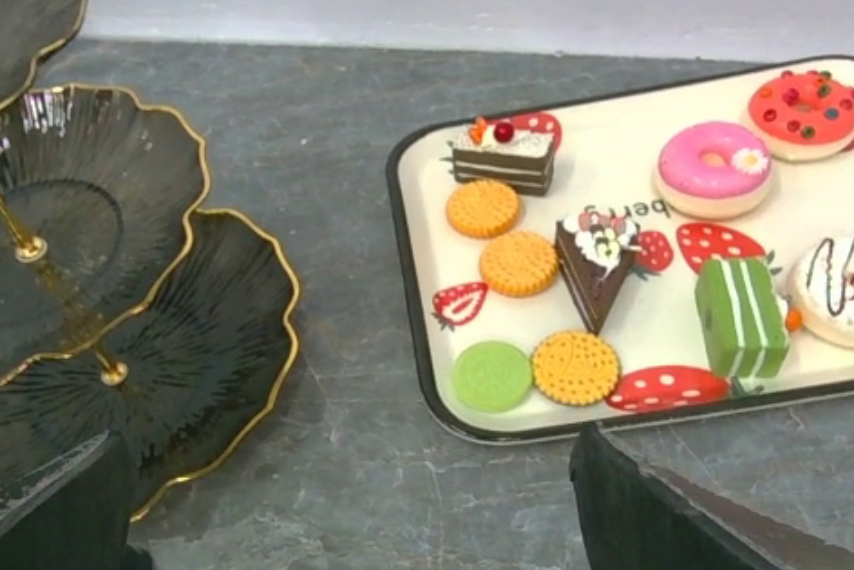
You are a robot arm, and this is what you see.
Question: Of the pink donut and the green macaron, how many sit further left in the photo than the green macaron: one or none? Answer in JSON.
Answer: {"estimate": "none"}

Question: An arrow in the image starts at the pink donut and ends at the green macaron. Ignoring vertical movement, which way does it point, left or right? Answer in JSON.
Answer: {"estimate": "left"}

Question: In pixel coordinates with the origin at the top-left and y increasing downward, which has the smaller y value: the green macaron or the pink donut? Answer in JSON.
Answer: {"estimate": "the pink donut"}

Question: Rotate this image 180 degrees: would the green macaron then appear higher than the pink donut? Answer in JSON.
Answer: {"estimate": "yes"}

